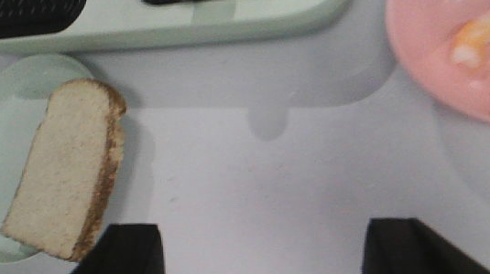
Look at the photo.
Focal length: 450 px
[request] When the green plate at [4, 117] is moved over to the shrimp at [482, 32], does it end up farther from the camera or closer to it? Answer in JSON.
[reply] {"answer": "closer"}
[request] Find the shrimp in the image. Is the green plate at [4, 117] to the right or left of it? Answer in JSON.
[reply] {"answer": "left"}
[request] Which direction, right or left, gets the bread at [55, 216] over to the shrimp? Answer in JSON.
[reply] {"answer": "right"}
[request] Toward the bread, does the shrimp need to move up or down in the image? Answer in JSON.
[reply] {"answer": "down"}
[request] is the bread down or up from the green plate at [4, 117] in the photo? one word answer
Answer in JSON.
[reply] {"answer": "down"}
